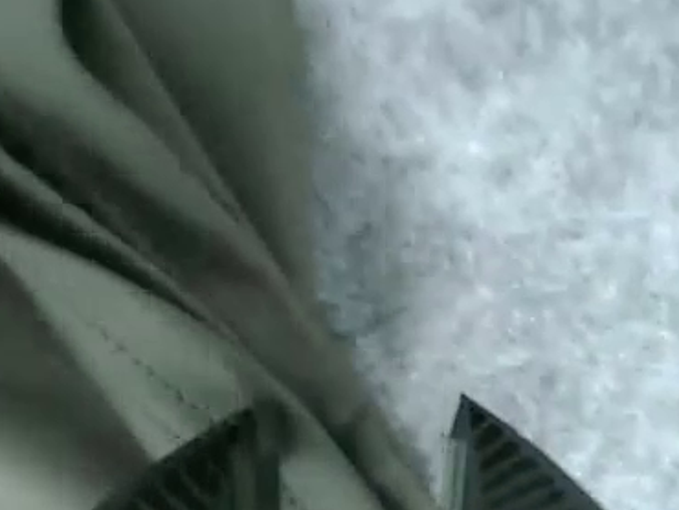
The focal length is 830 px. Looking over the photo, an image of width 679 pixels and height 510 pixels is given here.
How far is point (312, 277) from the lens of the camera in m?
0.131

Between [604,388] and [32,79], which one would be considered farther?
[604,388]

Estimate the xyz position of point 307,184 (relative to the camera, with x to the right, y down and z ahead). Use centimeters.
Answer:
(-0.5, -1.1, 12.8)

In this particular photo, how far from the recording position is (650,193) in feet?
0.431

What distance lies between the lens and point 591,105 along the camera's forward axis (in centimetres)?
12.7

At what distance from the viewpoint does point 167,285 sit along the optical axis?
124 millimetres

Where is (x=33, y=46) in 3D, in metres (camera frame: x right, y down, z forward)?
(-0.042, -0.028, 0.114)

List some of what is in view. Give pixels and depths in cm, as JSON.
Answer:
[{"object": "grey mat", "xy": [657, 127], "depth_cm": 12.8}]

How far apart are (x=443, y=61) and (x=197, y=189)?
4.2cm

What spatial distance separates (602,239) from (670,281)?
0.014m

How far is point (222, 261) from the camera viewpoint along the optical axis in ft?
0.410

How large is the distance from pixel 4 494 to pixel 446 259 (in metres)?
0.084

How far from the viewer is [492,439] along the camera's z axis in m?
0.118

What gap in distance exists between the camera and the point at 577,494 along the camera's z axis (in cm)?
10.4

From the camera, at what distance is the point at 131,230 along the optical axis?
124 mm

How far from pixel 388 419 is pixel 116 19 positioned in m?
0.076
